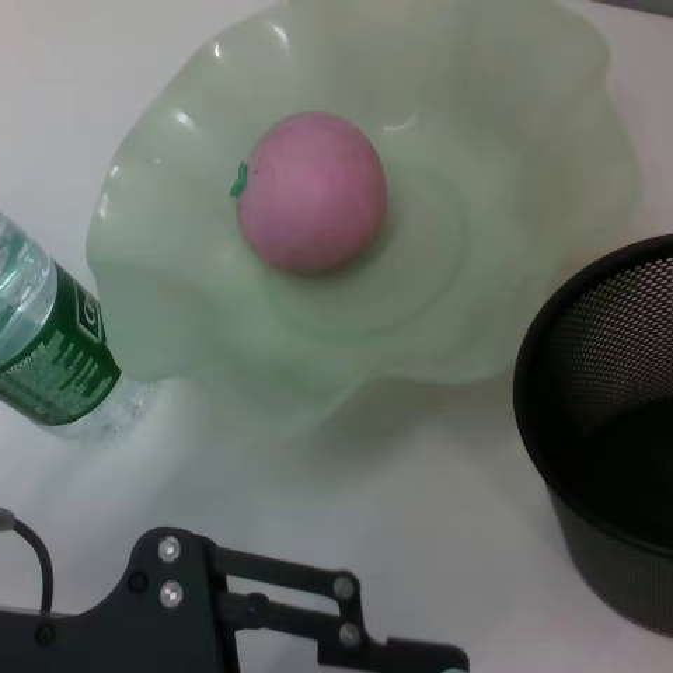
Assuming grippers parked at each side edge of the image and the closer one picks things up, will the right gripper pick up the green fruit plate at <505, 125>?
yes
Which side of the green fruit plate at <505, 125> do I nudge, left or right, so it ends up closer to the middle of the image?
right
